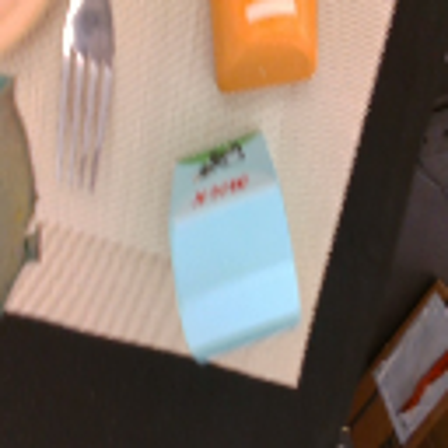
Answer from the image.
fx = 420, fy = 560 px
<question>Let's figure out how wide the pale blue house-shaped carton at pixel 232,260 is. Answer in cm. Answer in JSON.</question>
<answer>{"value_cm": 5.4}</answer>
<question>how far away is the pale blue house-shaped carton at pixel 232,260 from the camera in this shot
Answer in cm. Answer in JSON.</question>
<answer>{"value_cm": 19.7}</answer>
